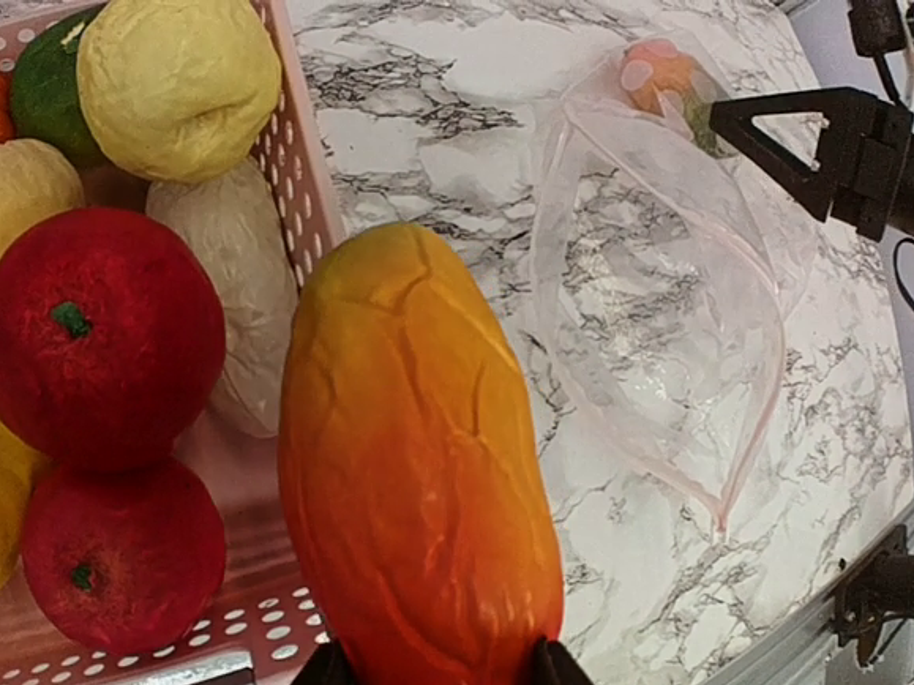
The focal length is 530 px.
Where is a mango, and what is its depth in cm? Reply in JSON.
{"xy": [417, 505], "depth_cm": 7.7}
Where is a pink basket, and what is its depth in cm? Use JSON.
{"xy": [253, 632], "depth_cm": 16.9}
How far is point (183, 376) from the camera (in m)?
0.126
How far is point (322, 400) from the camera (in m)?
0.081
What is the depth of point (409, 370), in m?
0.080
